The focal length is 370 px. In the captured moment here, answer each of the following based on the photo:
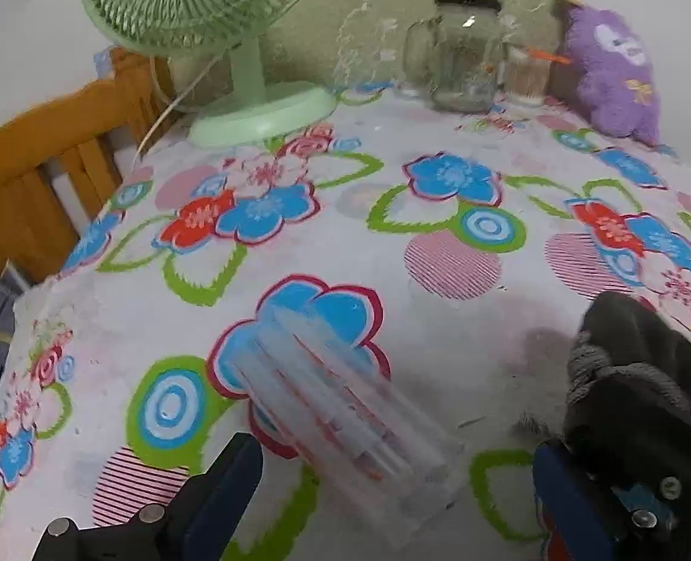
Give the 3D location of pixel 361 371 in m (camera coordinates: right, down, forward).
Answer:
(0.006, 0.038, 0.153)

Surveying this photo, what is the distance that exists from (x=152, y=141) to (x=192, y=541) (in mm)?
543

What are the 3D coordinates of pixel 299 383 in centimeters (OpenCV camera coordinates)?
(-2.0, 4.2, 15.0)

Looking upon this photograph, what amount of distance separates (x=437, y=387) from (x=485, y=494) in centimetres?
4.9

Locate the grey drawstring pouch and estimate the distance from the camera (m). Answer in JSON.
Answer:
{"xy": [631, 361], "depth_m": 0.080}

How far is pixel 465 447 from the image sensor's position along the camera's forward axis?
0.12 m

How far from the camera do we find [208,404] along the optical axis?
148mm

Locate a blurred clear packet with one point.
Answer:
(349, 416)

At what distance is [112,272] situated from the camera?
22.5 centimetres

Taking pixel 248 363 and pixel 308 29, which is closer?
pixel 248 363

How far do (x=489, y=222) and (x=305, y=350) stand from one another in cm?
14.1

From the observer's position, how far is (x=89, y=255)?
24.6 centimetres

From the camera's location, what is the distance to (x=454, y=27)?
12.03 inches

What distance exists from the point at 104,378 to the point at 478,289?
20.3 cm

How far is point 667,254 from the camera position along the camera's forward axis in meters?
0.19

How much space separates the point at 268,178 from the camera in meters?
0.28

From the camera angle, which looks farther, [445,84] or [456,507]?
[445,84]

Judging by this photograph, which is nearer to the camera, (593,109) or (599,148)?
(599,148)

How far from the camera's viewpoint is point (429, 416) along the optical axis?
13.5cm
